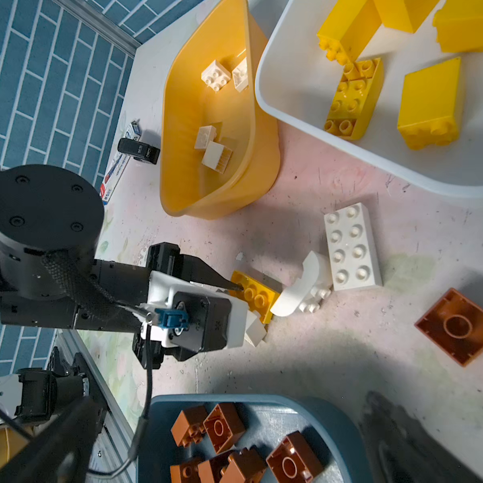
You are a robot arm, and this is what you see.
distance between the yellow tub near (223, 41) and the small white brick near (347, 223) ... 30.6 cm
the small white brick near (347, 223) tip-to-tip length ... 6.2 cm
